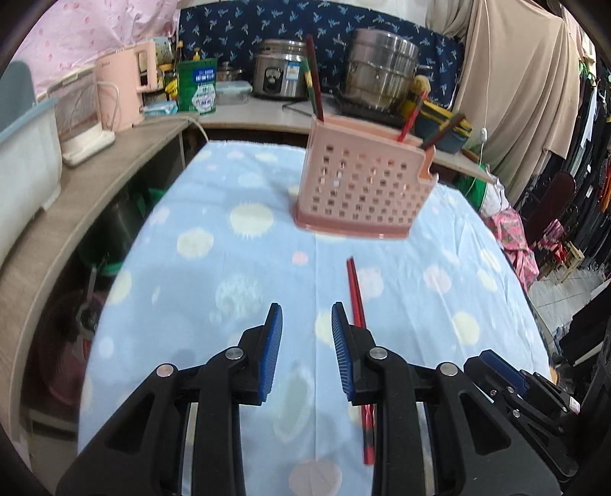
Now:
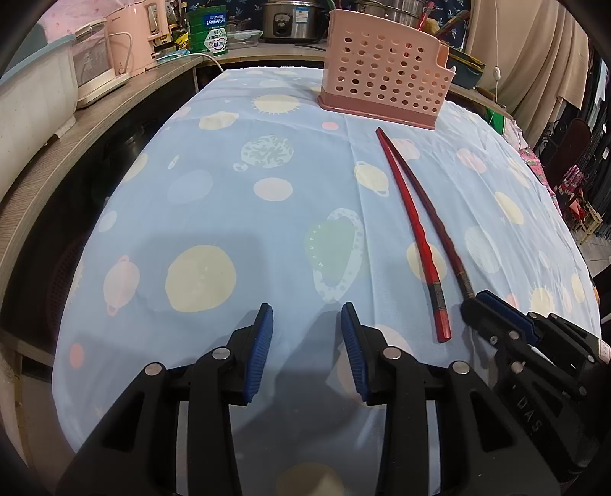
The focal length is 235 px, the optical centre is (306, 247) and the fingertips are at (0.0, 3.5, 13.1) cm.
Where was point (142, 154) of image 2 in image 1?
[125, 269]
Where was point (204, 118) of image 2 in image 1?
[182, 237]
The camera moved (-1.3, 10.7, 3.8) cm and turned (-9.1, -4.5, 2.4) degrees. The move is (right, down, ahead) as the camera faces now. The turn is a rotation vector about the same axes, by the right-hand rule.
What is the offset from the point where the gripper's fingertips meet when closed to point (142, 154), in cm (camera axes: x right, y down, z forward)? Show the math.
In image 1: (125, 269)
Lens distortion: too large to triangulate
Depth by eye ≈ 20.5 cm
Right of the camera ≈ -18.8 cm
Down from the camera ≈ -10.7 cm
Offset = (right, down, depth) - fingertips = (-18.8, -10.7, 20.5) - (0.0, 3.5, 13.1) = (-18.8, -14.2, 7.4) cm
If I closed now, would that point be between the fingertips? no
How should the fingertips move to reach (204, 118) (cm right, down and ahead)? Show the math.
In image 1: (182, 237)
Lens distortion: too large to triangulate
Depth by eye ≈ 24.0 cm
Right of the camera ≈ -12.6 cm
Down from the camera ≈ -16.0 cm
Offset = (right, down, depth) - fingertips = (-12.6, -16.0, 24.0) - (0.0, 3.5, 13.1) = (-12.6, -19.5, 10.9) cm
If I closed now, would that point be between the fingertips? no
